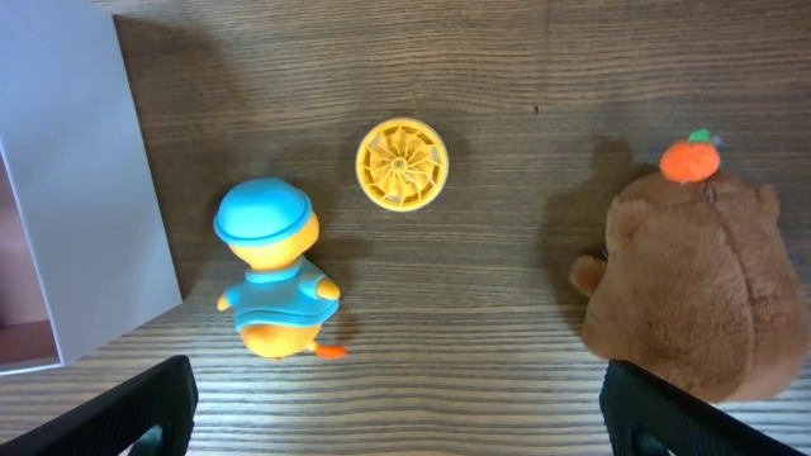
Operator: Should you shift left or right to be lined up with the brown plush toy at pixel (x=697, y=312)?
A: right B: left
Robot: A
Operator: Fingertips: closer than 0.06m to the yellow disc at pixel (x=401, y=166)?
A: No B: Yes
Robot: A
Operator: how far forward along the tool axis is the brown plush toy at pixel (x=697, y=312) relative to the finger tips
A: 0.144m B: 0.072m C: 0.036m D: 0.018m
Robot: B
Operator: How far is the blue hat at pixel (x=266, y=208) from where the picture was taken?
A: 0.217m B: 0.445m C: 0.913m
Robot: A
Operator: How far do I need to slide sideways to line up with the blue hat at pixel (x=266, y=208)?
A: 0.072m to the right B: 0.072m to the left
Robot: B
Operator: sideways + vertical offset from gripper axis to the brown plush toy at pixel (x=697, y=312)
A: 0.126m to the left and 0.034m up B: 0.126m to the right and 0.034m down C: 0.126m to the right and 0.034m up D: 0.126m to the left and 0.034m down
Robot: B
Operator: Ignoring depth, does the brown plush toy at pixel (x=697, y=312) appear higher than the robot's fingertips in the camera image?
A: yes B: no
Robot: A
